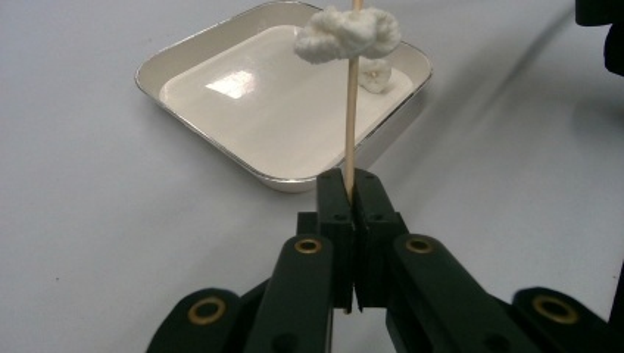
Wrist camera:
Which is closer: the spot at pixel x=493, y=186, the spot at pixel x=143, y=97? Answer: The spot at pixel x=493, y=186
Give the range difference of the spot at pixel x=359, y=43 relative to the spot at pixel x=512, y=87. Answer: Approx. -13.5 cm
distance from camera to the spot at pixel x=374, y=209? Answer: Approx. 8.1 cm
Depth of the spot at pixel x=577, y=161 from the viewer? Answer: Approx. 18.3 cm
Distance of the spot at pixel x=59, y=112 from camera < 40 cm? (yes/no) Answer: Yes
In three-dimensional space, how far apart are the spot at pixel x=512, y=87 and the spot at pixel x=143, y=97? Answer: Approx. 25.5 cm
